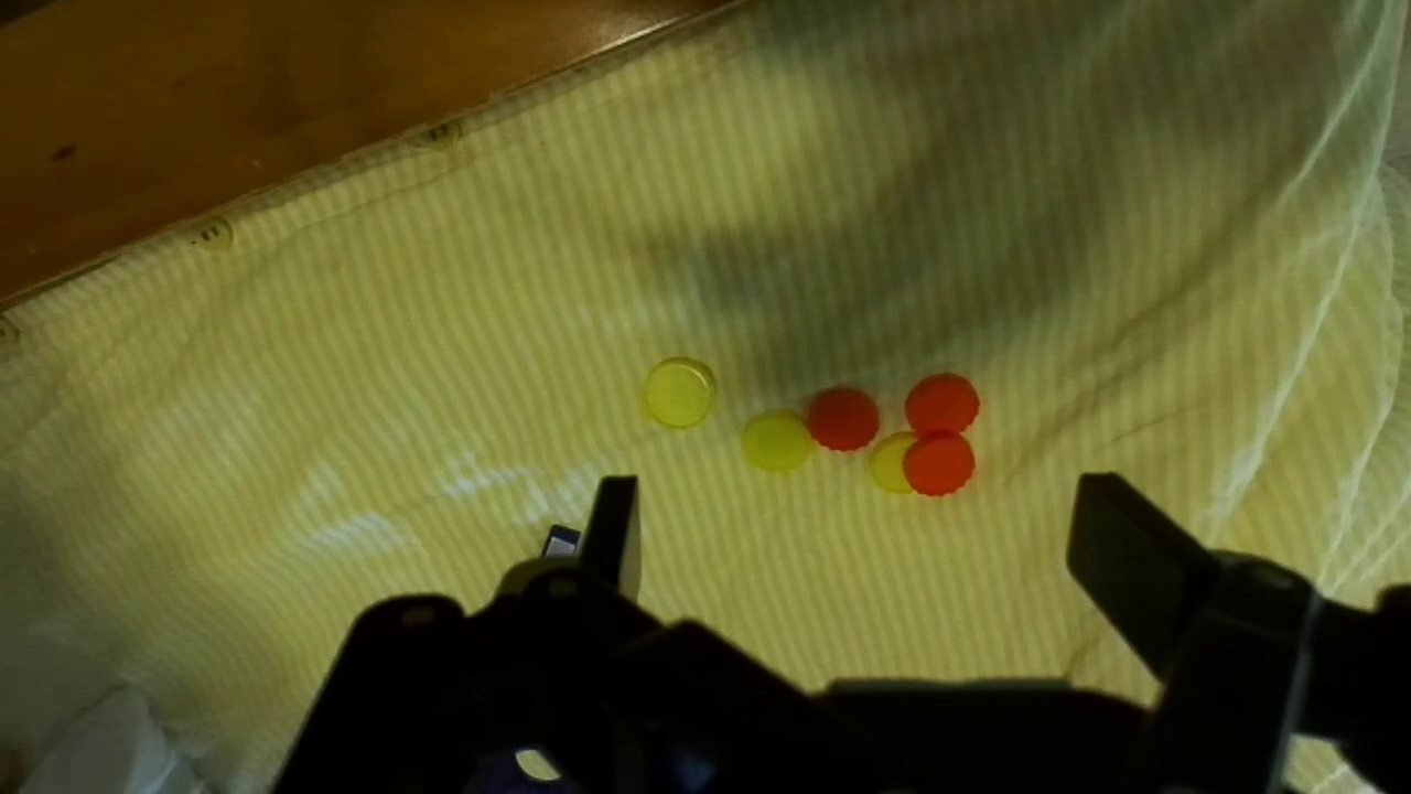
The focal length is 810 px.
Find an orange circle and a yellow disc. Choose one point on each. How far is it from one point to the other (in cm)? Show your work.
Orange circle: pixel (938, 464), depth: about 37.3 cm
Yellow disc: pixel (678, 378), depth: about 35.7 cm
Difference in the image plane: about 12.6 cm
Depth difference = 37.3 - 35.7 = 1.6 cm
Straight-line distance = sqrt(difference in the image plane^2 + depth difference^2) = sqrt(12.6^2 + 1.6^2) = 12.7 cm
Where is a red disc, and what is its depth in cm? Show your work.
Pixel: (844, 420)
Edge pixels: (807, 419), (879, 419)
Apparent size = 879 - 807 = 72 px
Physical size: about 3.2 cm
Depth = focal length * physical size / apparent size = 810 * 3.2 / 72 = 36.0 cm
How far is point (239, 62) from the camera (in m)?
0.242
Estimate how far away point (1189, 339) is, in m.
0.331
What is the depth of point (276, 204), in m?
0.345
